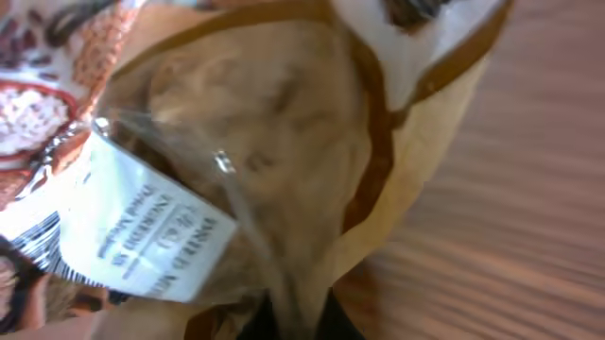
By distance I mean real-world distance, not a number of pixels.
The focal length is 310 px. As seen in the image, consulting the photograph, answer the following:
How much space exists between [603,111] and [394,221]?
0.282 ft

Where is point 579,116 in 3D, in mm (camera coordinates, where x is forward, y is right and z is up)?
(113, 105, 19)

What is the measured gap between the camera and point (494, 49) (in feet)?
0.367

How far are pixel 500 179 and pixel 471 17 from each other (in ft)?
0.206

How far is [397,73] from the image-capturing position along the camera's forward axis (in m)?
0.118

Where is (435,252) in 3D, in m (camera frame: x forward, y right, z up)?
(0.128, 0.057, -0.035)

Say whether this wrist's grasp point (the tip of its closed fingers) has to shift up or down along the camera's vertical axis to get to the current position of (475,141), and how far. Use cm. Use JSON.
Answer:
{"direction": "up", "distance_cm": 4.5}

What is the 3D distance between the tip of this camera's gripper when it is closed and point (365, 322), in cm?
6.2

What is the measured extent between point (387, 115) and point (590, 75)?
7.3cm

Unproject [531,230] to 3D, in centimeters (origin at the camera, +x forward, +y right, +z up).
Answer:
(12.3, 9.4, -2.5)

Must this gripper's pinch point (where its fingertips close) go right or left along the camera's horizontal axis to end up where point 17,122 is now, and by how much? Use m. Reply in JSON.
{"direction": "left", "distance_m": 0.119}

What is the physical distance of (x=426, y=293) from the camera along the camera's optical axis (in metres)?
0.132

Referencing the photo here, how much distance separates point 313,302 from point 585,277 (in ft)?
0.424

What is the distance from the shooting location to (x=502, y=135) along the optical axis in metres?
0.117

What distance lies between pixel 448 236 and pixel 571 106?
66 mm

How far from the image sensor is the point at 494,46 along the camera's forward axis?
112 mm

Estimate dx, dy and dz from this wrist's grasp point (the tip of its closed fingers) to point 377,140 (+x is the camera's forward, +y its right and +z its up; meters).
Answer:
(0.030, 0.032, 0.046)

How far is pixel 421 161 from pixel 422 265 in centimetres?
4.5

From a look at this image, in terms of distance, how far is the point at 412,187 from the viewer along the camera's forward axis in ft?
0.409

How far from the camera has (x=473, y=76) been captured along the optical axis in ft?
0.376

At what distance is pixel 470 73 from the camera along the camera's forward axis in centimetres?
11.5

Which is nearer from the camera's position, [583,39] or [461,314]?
[583,39]

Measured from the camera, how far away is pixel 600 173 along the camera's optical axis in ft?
0.384
